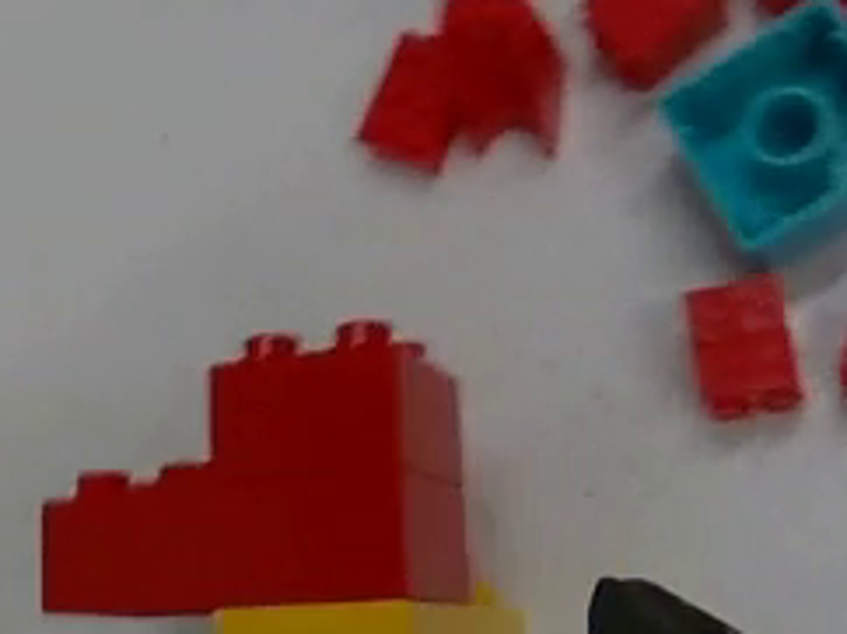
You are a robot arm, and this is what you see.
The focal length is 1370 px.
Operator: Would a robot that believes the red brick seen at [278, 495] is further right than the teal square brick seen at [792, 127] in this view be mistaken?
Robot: yes
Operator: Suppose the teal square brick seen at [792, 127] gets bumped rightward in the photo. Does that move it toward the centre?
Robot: no
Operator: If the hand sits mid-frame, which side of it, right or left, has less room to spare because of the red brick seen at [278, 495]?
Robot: left
